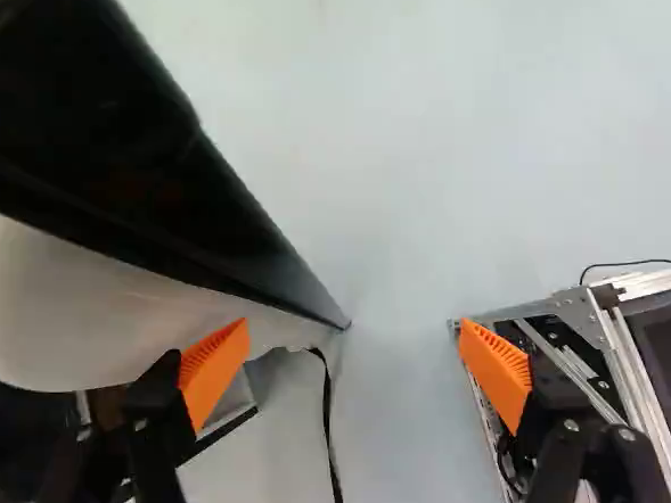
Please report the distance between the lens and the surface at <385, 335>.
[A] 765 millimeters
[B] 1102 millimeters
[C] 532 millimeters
[A] 765 millimeters
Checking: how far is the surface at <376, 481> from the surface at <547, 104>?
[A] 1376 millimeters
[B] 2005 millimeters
[A] 1376 millimeters
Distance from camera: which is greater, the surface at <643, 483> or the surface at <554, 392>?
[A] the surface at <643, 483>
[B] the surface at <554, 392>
[B] the surface at <554, 392>
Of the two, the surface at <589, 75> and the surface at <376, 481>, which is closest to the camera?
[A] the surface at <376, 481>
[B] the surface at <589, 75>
[A] the surface at <376, 481>
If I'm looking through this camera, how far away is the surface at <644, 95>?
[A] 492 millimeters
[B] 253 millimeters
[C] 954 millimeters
[C] 954 millimeters
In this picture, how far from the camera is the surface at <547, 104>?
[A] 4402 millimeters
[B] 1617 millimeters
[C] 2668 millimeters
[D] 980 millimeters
[D] 980 millimeters
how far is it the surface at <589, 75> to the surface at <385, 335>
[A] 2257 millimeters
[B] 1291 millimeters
[B] 1291 millimeters
